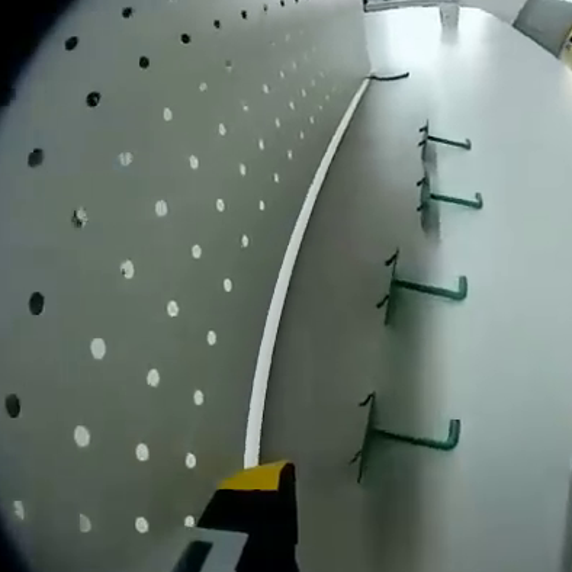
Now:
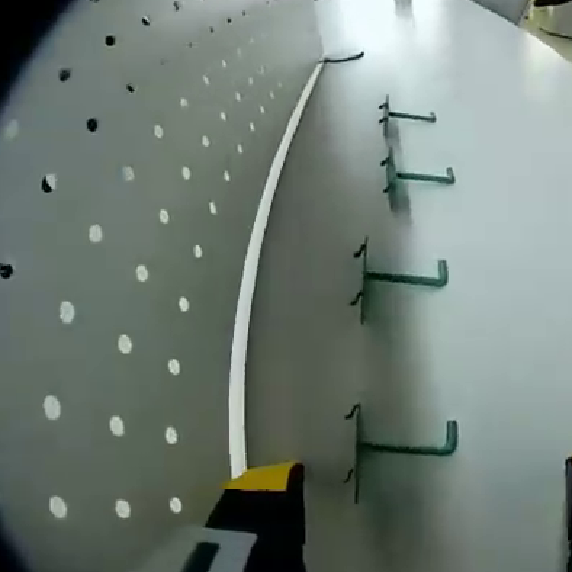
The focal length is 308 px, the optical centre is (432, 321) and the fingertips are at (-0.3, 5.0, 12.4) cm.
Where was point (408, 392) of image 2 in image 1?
[420, 389]
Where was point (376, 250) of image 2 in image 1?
[406, 261]
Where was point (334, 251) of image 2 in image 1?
[367, 257]
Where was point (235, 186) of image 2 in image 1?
[283, 187]
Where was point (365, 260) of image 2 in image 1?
[394, 269]
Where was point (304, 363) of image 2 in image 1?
[328, 354]
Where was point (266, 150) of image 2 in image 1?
[311, 159]
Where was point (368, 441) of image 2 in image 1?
[378, 428]
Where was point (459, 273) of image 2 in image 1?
[478, 289]
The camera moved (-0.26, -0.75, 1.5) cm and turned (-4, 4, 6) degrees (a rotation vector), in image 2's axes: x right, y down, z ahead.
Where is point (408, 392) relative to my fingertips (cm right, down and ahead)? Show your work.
In image 1: (420, 389)
Lens distortion: small
Corrected for the turn = (420, 389) rotated by (4, -4, -6) degrees = (405, 369)
Shift in y = 369 - 392 = -23 px
Pixels from centre = 369 - 321 = 48 px
Depth = (focal length * move down - pixels from centre * move ahead) / shift = (308 * (-0.75) - 48 * 1.5) / (-23) = (-231 - 72) / (-23) = -303 / (-23) = 13.2 cm
Right of the camera = (x - centre x) * depth / focal length = (408 - 432) * 13.2 / 308 = -1.0 cm
Down from the camera = (y - centre y) * depth / focal length = (392 - 321) * 13.2 / 308 = 3.0 cm
From the fingertips = (right, down, depth) - fingertips = (-1.0, 3.0, 13.2) - (-0.3, 5.0, 12.4) = (-0.7, -2.0, 0.8) cm
Between the fingers? no
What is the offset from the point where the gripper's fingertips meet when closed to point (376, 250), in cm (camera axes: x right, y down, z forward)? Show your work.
In image 1: (406, 261)
Lens distortion: small
Corrected for the turn = (406, 261) rotated by (4, -4, -6) degrees = (376, 242)
Shift in y = 242 - 250 = -8 px, too small to triangulate
Depth ~ 16.0 cm
Right of the camera = (x - centre x) * depth / focal length = (376 - 432) * 16.0 / 308 = -2.9 cm
Down from the camera = (y - centre y) * depth / focal length = (250 - 321) * 16.0 / 308 = -3.7 cm
From the fingertips = (right, down, depth) - fingertips = (-2.9, -3.7, 16.0) - (-0.3, 5.0, 12.4) = (-2.6, -8.7, 3.6) cm
Between the fingers? no
